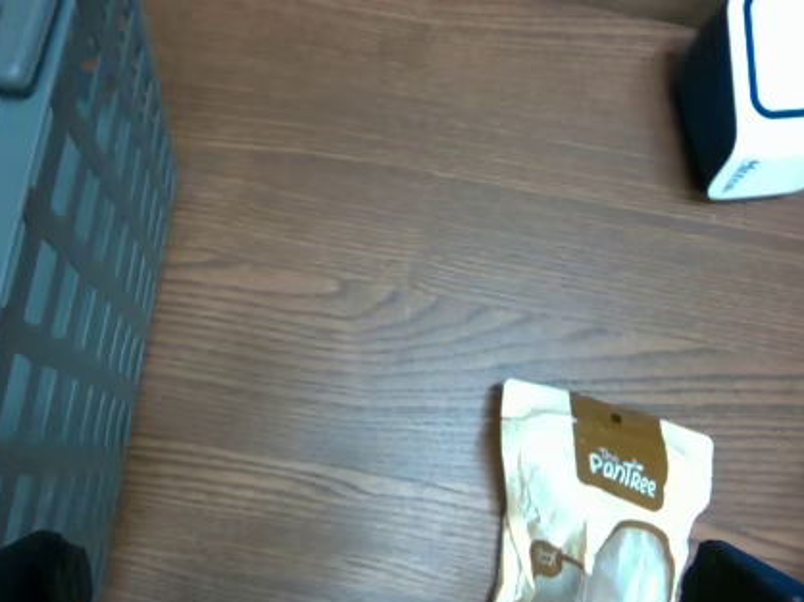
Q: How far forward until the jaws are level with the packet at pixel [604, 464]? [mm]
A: 236mm
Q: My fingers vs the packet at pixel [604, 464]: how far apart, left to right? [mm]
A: right: 136mm
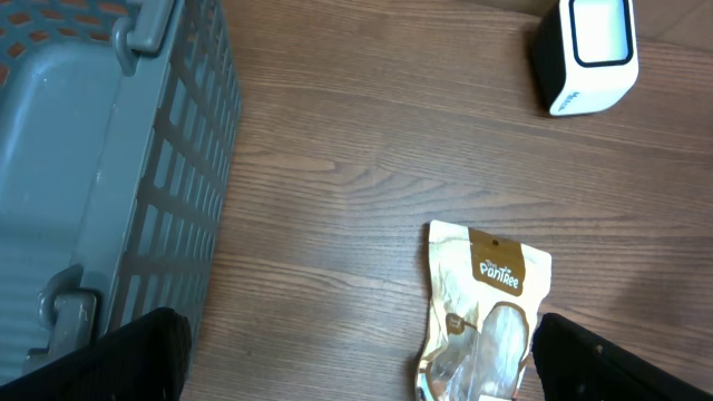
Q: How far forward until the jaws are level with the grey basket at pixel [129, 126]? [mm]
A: 83mm
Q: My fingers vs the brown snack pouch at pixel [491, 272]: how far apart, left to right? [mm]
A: right: 137mm
